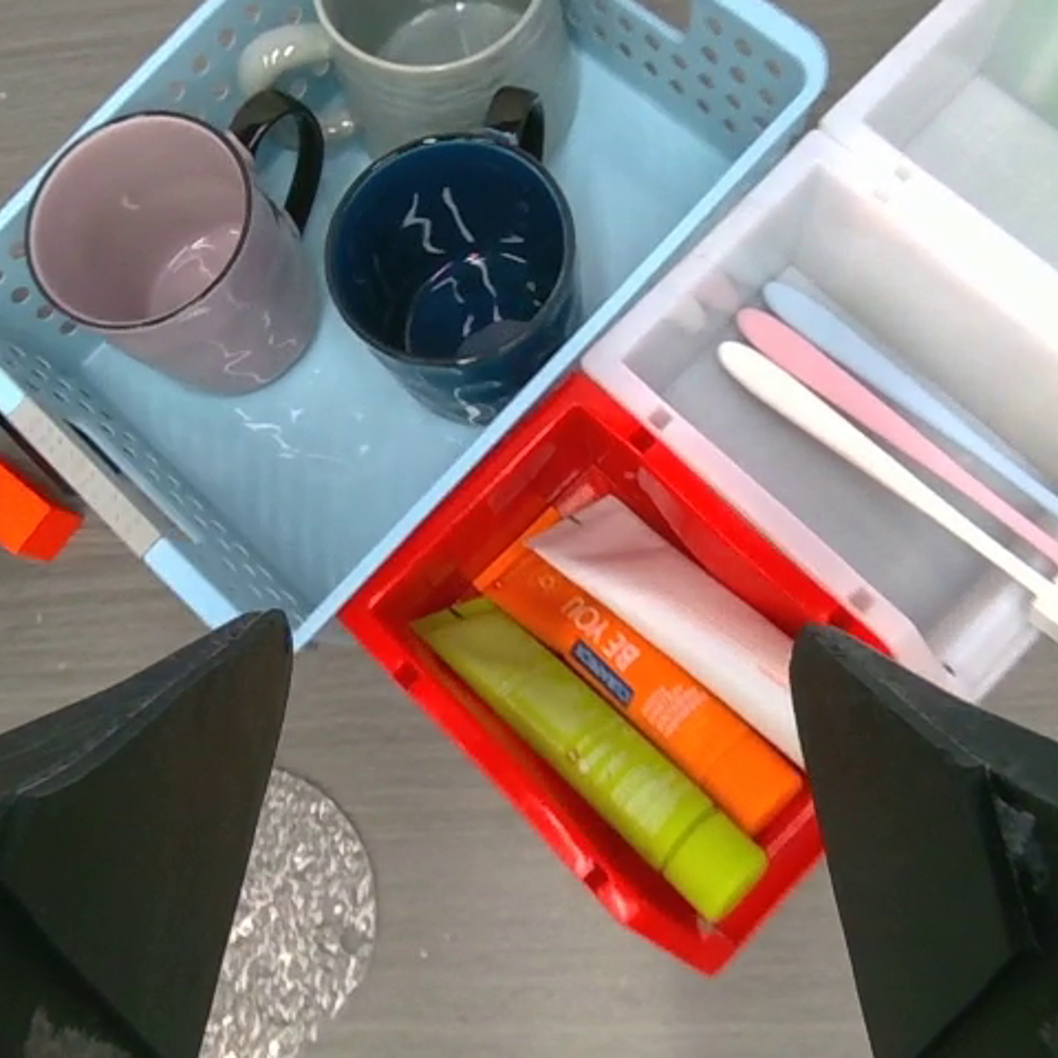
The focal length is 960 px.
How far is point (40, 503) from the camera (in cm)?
40.4
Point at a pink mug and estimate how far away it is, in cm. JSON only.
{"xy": [166, 258], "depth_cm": 41.8}
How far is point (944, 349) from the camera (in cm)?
35.8
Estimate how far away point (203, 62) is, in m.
0.38
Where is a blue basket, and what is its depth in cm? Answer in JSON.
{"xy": [263, 490], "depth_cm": 41.7}
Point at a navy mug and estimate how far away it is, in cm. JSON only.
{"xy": [452, 263], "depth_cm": 39.2}
